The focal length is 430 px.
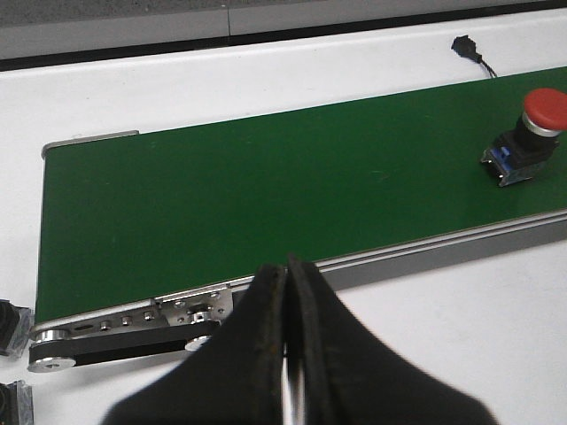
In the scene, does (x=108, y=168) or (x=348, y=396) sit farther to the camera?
(x=108, y=168)

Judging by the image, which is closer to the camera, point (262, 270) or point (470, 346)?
point (262, 270)

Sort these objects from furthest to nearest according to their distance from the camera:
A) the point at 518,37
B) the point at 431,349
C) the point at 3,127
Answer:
the point at 518,37
the point at 3,127
the point at 431,349

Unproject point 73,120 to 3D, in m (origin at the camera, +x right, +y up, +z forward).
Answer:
(-0.225, 0.077, 0.466)

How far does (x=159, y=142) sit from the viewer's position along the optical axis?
370 millimetres

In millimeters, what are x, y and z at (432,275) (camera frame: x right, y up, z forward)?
(131, -73, 386)

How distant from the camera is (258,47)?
1.779 ft

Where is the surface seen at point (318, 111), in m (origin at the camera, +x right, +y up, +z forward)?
(0.031, 0.075, 0.396)

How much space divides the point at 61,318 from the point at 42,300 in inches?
0.78

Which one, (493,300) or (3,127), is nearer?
(493,300)

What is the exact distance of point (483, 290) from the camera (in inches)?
14.95

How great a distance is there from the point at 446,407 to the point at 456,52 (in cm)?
56.6

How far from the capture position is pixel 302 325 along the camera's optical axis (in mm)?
86

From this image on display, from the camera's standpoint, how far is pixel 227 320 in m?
0.086

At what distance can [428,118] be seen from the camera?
0.395 meters

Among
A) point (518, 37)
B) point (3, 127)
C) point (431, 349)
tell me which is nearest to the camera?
point (431, 349)

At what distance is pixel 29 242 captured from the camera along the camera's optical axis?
39.1cm

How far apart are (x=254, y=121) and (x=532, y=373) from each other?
30.4cm

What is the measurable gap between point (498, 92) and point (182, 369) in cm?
42.8

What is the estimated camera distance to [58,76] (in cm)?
50.0

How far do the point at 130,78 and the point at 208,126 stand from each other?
0.180 meters

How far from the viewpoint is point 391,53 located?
0.546m

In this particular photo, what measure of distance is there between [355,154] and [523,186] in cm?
13.7
